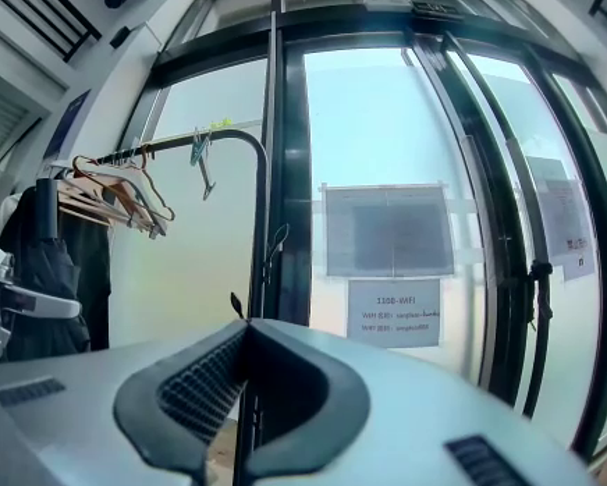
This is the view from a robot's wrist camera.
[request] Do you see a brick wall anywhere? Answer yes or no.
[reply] no
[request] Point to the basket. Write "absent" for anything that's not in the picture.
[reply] absent
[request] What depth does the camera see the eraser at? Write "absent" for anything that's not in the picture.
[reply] absent
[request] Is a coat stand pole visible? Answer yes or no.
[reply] yes
